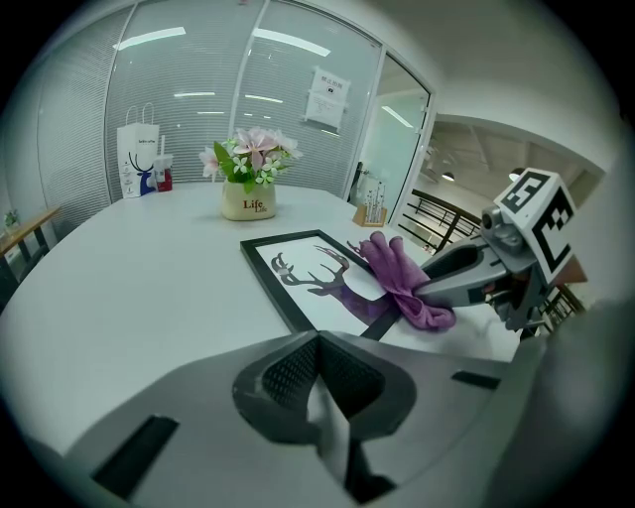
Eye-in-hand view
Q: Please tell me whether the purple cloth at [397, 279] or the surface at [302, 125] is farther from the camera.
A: the surface at [302, 125]
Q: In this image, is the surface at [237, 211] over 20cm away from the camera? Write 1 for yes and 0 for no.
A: 1
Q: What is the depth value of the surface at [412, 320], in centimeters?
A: 14.2cm
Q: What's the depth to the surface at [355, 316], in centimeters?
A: 14.1cm
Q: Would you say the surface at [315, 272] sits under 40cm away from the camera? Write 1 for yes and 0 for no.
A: 1
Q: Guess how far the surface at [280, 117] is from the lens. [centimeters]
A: 85.6cm
